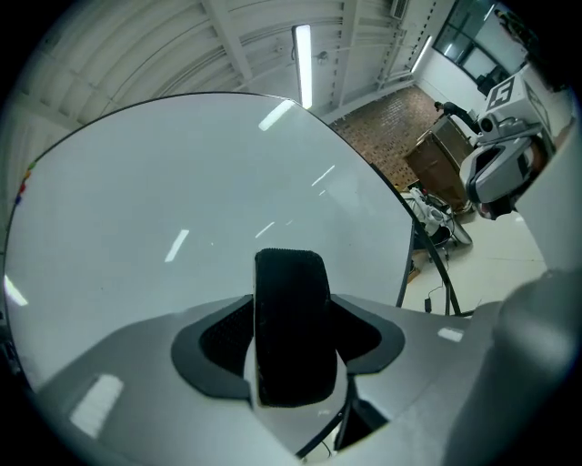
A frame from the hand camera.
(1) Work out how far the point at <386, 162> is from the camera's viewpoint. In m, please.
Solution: The point at <386, 162> sits about 2.171m away.
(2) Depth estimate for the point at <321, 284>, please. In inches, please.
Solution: Roughly 4.1in.
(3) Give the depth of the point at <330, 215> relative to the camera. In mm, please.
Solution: 270mm, roughly.
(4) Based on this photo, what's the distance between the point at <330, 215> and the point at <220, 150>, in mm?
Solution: It's about 263mm.
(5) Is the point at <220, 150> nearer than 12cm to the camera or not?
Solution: No
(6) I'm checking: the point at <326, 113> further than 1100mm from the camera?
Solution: Yes
